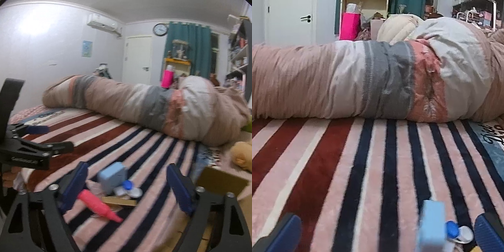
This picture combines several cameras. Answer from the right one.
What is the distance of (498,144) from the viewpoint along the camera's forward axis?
22.56 inches

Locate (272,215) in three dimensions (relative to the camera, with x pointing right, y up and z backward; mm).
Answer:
(-190, -150, -301)

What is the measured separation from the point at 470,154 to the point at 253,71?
2.218 ft

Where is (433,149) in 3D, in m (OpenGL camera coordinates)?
(0.150, -0.061, -0.535)

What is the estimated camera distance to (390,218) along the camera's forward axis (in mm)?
321

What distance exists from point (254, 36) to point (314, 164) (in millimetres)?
3146

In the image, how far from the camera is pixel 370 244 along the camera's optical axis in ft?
0.895

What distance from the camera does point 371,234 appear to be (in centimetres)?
29.1

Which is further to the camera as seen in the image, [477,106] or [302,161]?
[477,106]

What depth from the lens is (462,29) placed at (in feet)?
1.886

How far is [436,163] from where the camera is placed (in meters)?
0.476

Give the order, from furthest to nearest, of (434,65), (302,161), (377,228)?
(434,65)
(302,161)
(377,228)

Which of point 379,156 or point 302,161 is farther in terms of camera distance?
point 379,156

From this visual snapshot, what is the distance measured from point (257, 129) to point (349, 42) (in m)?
0.402

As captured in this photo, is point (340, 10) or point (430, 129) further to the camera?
point (340, 10)

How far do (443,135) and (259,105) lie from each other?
58.0cm

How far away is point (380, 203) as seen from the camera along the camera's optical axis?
1.157 ft

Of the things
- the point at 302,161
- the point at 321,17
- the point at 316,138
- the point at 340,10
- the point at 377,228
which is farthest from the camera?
the point at 321,17

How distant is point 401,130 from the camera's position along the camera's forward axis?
61.8cm

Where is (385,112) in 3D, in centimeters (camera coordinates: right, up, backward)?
(2.2, 4.2, -63.8)

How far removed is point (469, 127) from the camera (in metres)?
0.668

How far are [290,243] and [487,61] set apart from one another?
64.1 centimetres

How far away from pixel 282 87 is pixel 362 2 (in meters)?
2.487
